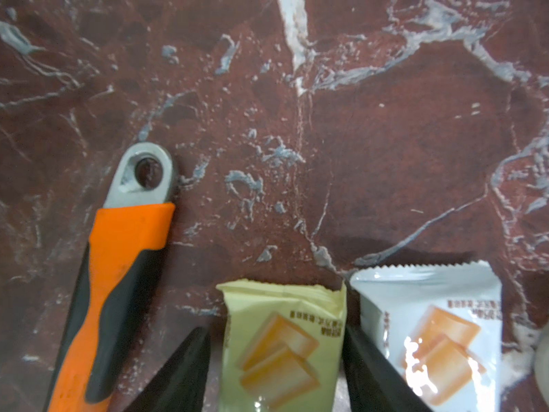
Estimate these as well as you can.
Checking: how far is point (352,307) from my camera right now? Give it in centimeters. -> Approximately 9.8 cm
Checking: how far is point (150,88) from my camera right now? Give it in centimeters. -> Approximately 10.2 cm
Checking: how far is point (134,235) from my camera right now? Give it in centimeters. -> Approximately 9.0 cm
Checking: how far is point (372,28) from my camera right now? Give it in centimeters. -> Approximately 9.6 cm
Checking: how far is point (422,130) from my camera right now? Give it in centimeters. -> Approximately 9.6 cm
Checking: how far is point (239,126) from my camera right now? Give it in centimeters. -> Approximately 10.0 cm
